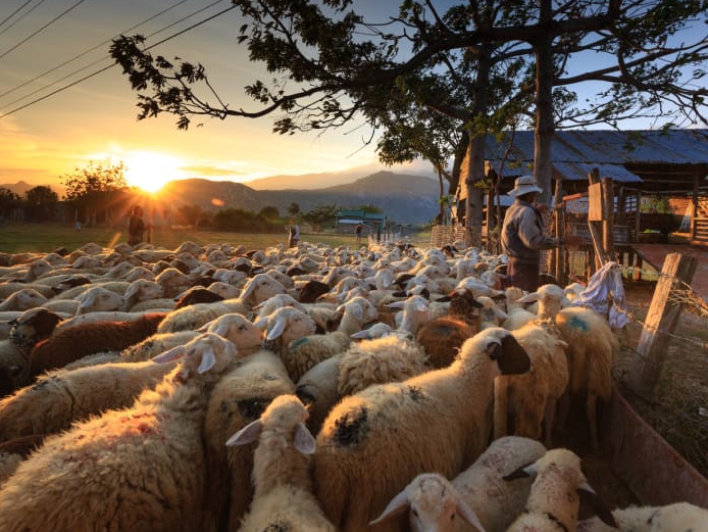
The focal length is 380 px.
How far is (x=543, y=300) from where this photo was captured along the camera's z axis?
14.7 ft

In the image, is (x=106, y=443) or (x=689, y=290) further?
(x=689, y=290)

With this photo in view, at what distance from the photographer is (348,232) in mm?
73450

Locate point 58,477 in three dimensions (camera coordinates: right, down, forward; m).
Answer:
(-1.41, 1.01, 1.81)

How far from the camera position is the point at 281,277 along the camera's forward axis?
312 inches

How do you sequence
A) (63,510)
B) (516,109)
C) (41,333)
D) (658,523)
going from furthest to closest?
(516,109) → (41,333) → (658,523) → (63,510)

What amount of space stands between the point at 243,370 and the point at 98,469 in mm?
1278

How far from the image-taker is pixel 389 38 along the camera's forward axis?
11162mm

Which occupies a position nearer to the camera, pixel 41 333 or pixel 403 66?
pixel 41 333

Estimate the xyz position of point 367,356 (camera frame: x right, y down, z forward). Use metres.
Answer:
(0.12, 0.78, 3.29)

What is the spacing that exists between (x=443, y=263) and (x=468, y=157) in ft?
27.8

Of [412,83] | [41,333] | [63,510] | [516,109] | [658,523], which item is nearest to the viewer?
[63,510]

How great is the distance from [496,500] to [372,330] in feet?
7.06

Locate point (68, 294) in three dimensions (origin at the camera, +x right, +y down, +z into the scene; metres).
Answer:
(-5.24, 0.52, 6.93)

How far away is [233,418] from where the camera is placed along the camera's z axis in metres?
2.55

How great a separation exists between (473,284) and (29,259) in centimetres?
1377

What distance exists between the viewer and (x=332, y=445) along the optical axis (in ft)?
7.43

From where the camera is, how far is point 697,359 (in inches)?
243

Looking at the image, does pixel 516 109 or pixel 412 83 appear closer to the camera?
pixel 516 109

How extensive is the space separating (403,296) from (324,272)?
3728 mm

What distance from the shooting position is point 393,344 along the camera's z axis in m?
3.59

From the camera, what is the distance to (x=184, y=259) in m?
10.6

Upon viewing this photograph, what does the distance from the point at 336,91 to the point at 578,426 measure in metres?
8.89
